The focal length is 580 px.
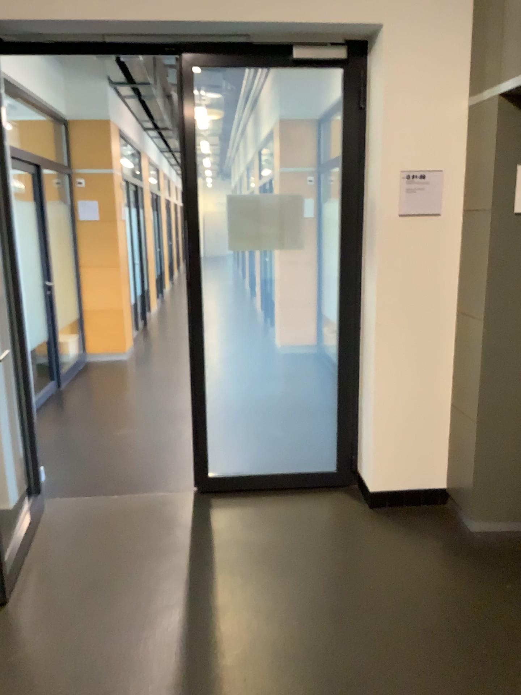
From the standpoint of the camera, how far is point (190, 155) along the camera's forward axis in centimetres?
307

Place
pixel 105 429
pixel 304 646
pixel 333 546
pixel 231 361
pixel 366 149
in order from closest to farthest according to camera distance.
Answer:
pixel 304 646 → pixel 333 546 → pixel 366 149 → pixel 231 361 → pixel 105 429

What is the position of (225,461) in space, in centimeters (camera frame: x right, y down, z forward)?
(-21, 73, 352)

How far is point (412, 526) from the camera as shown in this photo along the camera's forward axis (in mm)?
3014

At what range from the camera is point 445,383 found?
3139mm

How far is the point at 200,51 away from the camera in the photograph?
9.47 ft

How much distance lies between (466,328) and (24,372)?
2322 mm

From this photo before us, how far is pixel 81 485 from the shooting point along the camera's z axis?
3516 mm

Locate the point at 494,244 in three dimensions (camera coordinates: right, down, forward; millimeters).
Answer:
(1094, -445, 2721)

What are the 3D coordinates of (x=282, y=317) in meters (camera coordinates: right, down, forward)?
(0.13, -0.12, 3.24)

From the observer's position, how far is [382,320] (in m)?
3.00

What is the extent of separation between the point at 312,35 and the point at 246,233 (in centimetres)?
101

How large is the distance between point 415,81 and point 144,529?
2.61 meters

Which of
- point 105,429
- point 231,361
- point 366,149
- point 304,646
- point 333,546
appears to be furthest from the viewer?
point 105,429

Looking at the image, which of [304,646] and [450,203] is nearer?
[304,646]

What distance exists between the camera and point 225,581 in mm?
2570

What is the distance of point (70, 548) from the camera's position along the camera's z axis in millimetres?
2846

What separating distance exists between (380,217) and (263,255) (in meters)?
0.65

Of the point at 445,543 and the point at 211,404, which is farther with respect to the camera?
the point at 211,404

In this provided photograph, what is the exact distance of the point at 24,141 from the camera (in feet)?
10.0

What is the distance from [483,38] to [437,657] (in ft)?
8.37

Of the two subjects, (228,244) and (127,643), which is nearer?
(127,643)

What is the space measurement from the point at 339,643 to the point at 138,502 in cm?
151
